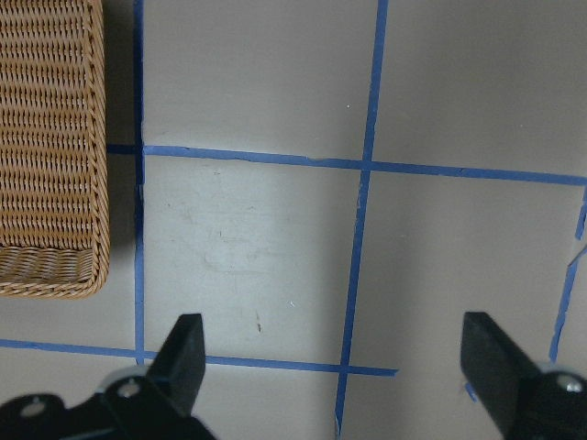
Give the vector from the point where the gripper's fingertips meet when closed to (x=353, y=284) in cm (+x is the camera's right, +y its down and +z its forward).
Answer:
(4.7, 3.4, 31.4)

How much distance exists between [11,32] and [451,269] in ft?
1.658

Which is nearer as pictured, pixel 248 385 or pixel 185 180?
pixel 185 180

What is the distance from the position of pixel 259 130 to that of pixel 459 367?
0.349 meters

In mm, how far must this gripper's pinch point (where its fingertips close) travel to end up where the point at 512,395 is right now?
66

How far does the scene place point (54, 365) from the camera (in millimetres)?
497

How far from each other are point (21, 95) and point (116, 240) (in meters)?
0.170

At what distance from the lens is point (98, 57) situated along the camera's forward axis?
36.7 centimetres

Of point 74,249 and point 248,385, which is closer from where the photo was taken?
point 74,249

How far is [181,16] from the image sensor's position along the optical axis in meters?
0.418

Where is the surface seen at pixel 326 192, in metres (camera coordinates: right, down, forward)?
(0.026, -0.027, 0.452)

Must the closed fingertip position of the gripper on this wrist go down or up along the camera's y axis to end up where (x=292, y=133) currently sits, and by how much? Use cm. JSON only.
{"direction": "up", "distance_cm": 12.6}

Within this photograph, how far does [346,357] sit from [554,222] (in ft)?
0.885

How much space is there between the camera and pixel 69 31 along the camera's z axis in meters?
0.410

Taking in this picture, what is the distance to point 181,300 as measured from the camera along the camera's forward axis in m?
0.479

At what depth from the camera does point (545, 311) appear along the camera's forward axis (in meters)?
0.478

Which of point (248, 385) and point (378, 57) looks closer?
point (378, 57)

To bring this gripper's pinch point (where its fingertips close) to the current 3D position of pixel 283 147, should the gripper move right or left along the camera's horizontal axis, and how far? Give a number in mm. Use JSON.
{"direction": "left", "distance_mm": 29}

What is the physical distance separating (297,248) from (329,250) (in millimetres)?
35

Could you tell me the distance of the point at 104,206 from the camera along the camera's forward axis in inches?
15.34

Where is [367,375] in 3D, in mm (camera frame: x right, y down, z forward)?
(77, 182, 496)

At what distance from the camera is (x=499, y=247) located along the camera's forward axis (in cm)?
46.2

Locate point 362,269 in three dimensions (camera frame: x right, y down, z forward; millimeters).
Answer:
(68, 55, 469)

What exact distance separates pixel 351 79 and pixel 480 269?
0.808 feet

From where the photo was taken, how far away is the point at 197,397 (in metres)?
0.505
